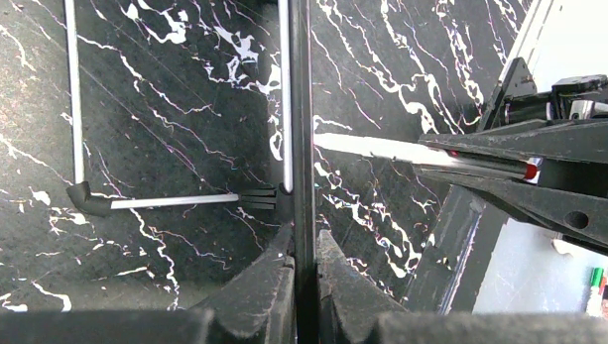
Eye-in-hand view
In camera coordinates, the spot at 57,234 has a depth of 23.6 cm.
Comparing how far the spot at 377,79 and the spot at 11,228 are from the camera, the farther is the spot at 377,79.
Measured from the camera, the spot at 49,165 is 23.5 cm away.
